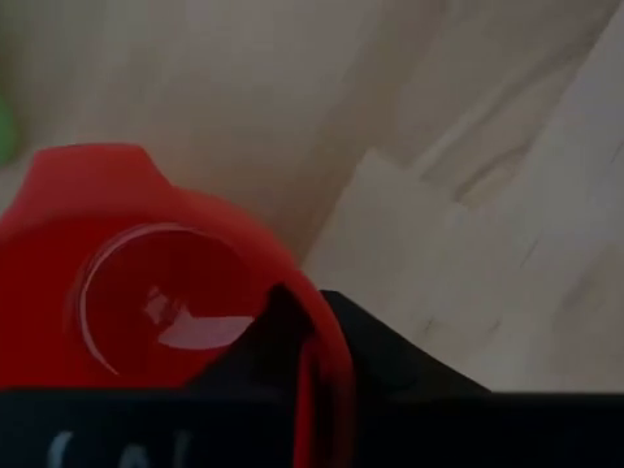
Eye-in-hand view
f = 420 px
Along the viewing direction, how far away is pixel (x=341, y=307)? Report lengths in cm. About 9.3 cm.
Depth reading at pixel (x=432, y=260)? Report lengths in cm. About 12.8 cm.
How far away from the viewer does pixel (x=480, y=44) sit? Report lengths in cm. About 11.5 cm.
If I'm looking through this camera, how far away is pixel (x=484, y=349)? Report lengths in cm. About 14.4 cm.
Measure the straight-line distance from pixel (x=484, y=349) to pixel (x=341, y=307). Report lengths in cm. About 7.5 cm.
If I'm looking through this camera, how far away is pixel (x=141, y=102)? Report lengths in cm. About 9.3 cm.
Where along the depth axis is pixel (x=342, y=48), counting from the camera? Report lengths in cm. About 10.4 cm.
From the camera, how far is pixel (x=69, y=367)? Report lengths in cm. About 9.9 cm.
